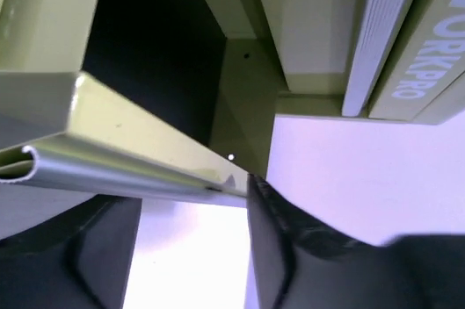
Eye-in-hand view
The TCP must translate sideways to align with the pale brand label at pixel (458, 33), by ten centimetres to the right.
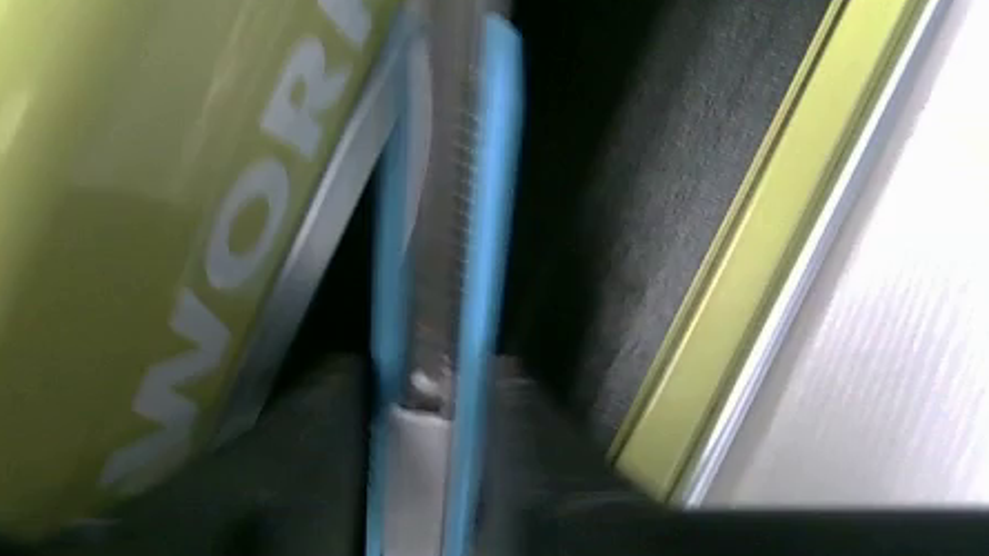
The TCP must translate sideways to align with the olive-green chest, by three centimetres to the left.
